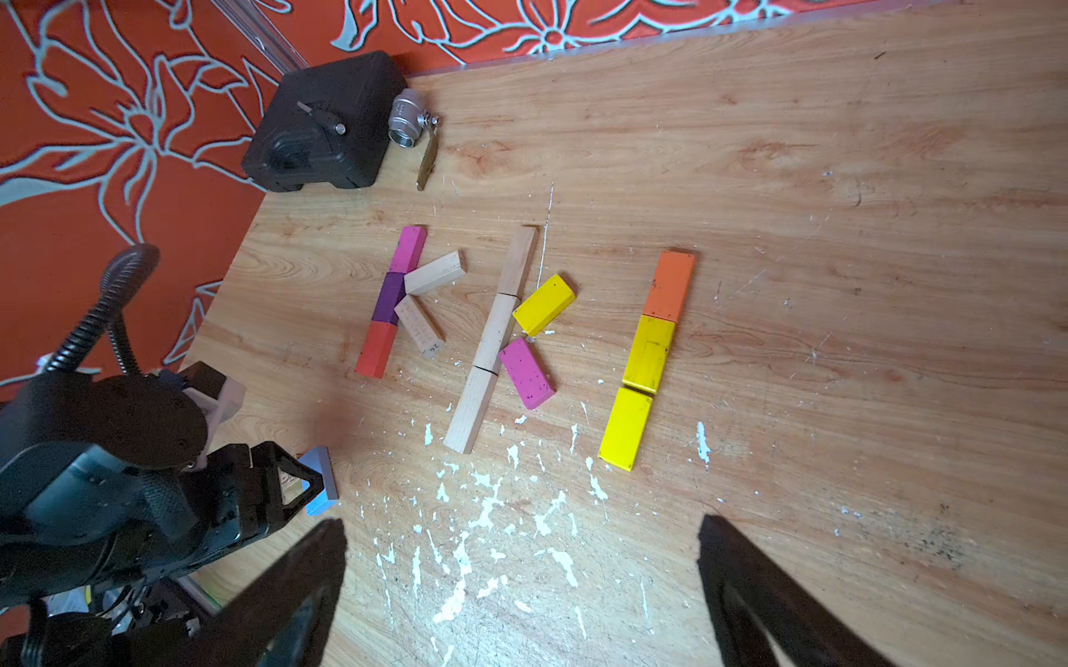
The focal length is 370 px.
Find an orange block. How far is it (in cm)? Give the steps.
Pixel: (665, 299)
Endpoints: (660, 318), (679, 252)
Size in pixels = √((679 - 660)² + (318 - 252)²) = 69 px
Physical size ≈ 6.1 cm
Distance from the camera = focal length × physical size / size in pixels = 370 × 6.1 / 69 = 32.7 cm
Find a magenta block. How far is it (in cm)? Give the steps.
Pixel: (535, 390)
Endpoints: (509, 344), (542, 402)
Size in pixels = √((542 - 509)² + (402 - 344)²) = 67 px
Physical size ≈ 6.3 cm
Distance from the camera = focal length × physical size / size in pixels = 370 × 6.3 / 67 = 34.8 cm
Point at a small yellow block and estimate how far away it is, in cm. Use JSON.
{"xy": [621, 441], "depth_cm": 30.4}
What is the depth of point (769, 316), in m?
0.307
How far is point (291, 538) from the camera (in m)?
0.404
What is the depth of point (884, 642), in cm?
22.6
